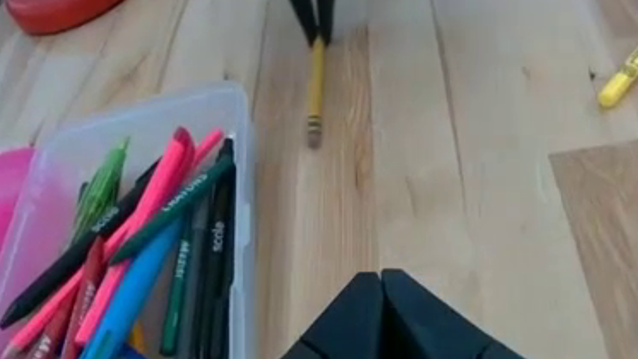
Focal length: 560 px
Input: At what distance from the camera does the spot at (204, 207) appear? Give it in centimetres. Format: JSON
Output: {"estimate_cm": 30.1}
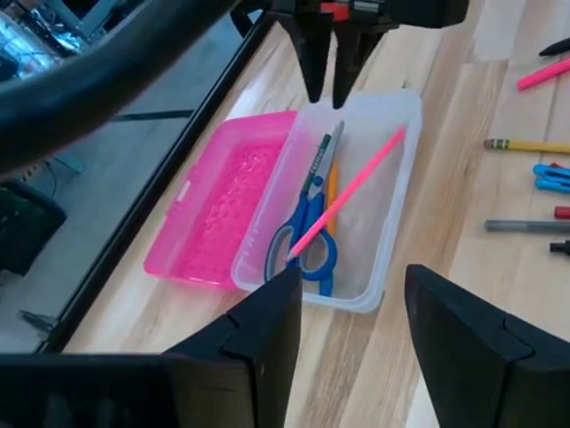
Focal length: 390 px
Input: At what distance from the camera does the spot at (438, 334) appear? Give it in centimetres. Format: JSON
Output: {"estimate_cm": 8.0}
